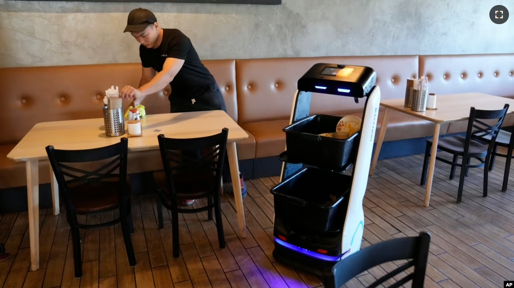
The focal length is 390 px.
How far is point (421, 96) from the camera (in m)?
3.139
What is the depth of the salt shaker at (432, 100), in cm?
320.9
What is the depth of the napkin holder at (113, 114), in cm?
232.6
